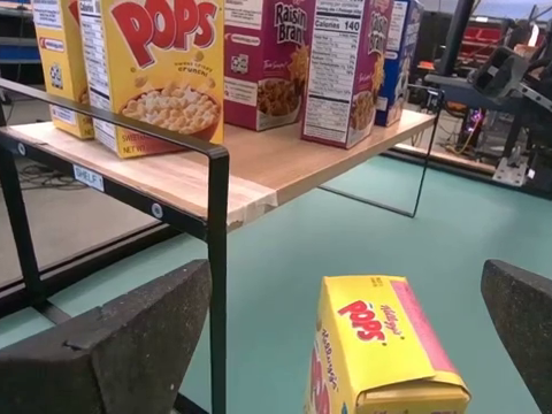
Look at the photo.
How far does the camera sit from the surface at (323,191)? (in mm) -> Seen from the camera, the surface at (323,191) lies at a depth of 606 millimetres.
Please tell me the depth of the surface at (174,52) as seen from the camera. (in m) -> The range from the camera to the surface at (174,52) is 0.225 metres.
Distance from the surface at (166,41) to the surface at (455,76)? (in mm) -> The Euclidean distance from the surface at (455,76) to the surface at (166,41) measures 1213 millimetres.
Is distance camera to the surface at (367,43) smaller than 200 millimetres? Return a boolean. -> false
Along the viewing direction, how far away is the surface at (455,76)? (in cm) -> The surface at (455,76) is at a depth of 118.0 centimetres.
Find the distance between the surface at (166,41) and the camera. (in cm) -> The surface at (166,41) is at a depth of 22.0 centimetres.
